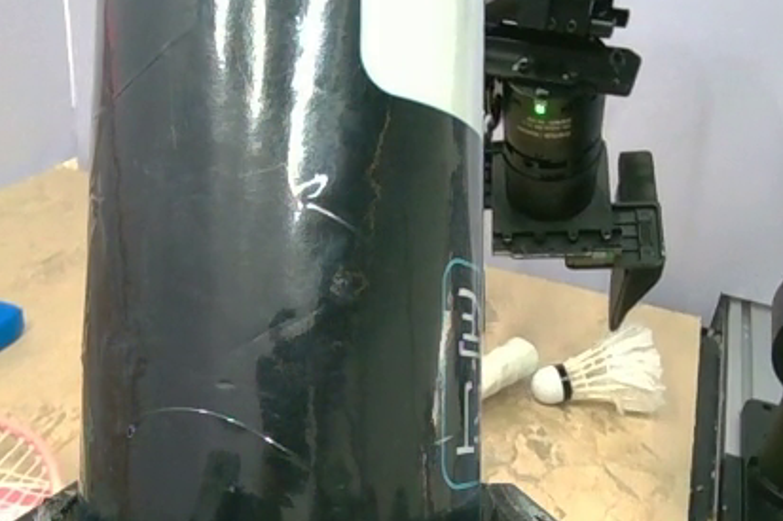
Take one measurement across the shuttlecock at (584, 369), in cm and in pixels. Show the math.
True size ~ 8.1 cm
Endpoints: (539, 369), (660, 369)
Apparent size = 660 - 539 = 121 px
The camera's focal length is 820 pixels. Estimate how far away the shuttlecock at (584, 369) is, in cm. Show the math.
Depth = focal length * true size / apparent size = 820 * 8.1 / 121 = 54.9 cm
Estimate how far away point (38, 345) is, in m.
0.581
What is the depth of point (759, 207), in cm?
70.4
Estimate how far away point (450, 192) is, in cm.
12.2
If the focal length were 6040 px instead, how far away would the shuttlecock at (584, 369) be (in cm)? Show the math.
Depth = focal length * true size / apparent size = 6040 * 8.1 / 121 = 404.3 cm
